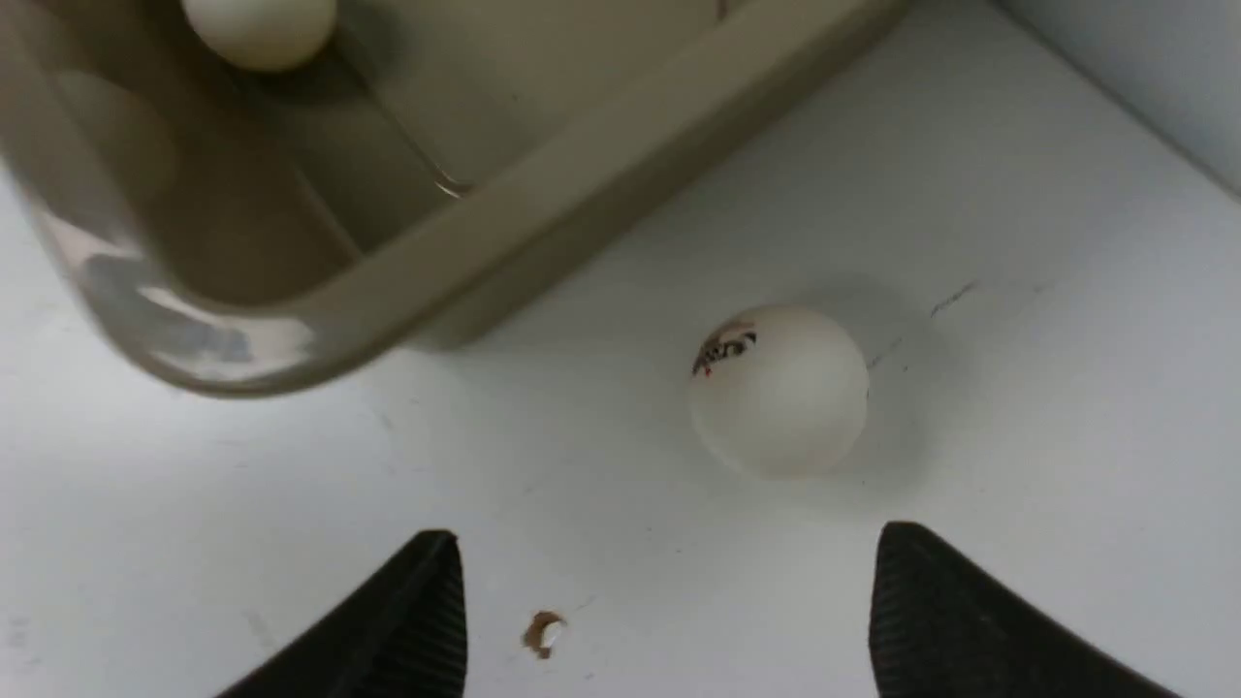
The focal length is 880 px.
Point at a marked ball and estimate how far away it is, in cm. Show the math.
Pixel: (779, 393)
Edges: (687, 392), (869, 392)
Apparent size = 869 - 687 = 182 px
True size: about 4.2 cm
Depth = focal length * true size / apparent size = 880 * 4.2 / 182 = 20.3 cm
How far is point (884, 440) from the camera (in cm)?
22.8
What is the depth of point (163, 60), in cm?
24.6
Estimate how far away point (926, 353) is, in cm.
23.7
